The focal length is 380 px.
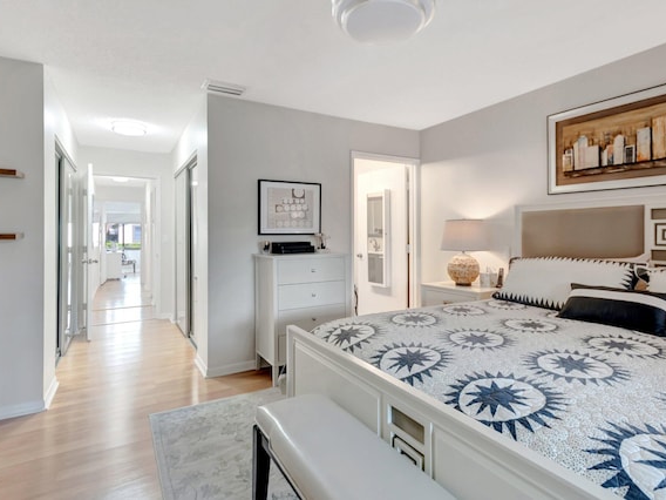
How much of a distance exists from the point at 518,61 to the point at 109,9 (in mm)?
2516

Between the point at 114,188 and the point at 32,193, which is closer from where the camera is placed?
the point at 32,193

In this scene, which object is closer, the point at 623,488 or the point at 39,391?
the point at 623,488

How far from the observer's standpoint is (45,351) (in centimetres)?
273

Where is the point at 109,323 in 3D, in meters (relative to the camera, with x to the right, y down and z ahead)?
(-2.98, 0.98, 5.17)

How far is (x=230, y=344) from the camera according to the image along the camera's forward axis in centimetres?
334

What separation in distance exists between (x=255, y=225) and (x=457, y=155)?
2.16m

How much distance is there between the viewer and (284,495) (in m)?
1.78

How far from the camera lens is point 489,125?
354 cm

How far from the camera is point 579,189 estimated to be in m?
2.86

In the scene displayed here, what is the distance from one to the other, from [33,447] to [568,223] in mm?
3797

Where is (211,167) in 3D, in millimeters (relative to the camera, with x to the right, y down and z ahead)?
(-1012, -691, 3217)

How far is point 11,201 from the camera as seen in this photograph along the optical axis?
101 inches

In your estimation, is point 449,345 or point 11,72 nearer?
point 449,345

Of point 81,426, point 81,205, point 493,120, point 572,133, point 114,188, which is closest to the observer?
point 81,426

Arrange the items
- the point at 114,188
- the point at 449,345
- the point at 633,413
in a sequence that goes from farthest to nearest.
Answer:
the point at 114,188
the point at 449,345
the point at 633,413

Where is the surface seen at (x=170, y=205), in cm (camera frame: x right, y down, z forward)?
(-224, -61, 533)

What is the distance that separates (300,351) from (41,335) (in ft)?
6.35

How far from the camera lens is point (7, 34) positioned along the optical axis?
2.27 metres

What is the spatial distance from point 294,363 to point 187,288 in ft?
8.93

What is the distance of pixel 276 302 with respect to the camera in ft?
9.90

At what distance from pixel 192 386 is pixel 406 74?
2.90 m

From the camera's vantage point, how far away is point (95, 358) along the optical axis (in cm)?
373
